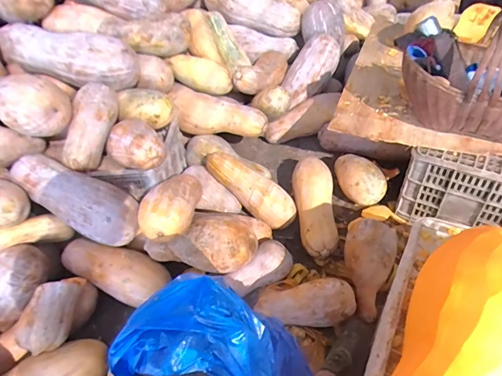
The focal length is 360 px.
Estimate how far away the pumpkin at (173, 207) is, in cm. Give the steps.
Edges: (169, 178), (169, 237)
True span ~ 16.2 cm
Span in the image = 237 - 178 = 59 px
Depth = focal length * true span / span in the image = 360 * 16.2 / 59 = 98.8 cm
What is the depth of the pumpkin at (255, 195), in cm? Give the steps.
Edges: (209, 154), (292, 221)
True span ~ 34.1 cm
Span in the image = sqrt((292 - 209)**2 + (221 - 154)**2) = 107 px
Depth = focal length * true span / span in the image = 360 * 34.1 / 107 = 114.7 cm
